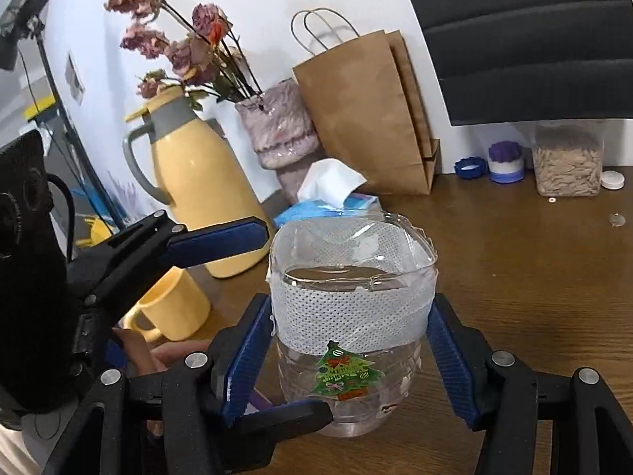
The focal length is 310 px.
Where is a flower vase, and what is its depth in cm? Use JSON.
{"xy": [276, 120], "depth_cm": 52.4}
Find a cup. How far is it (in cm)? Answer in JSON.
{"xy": [177, 308], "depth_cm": 36.7}
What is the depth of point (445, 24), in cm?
28.8
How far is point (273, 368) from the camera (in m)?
0.293
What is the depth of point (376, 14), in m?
0.422
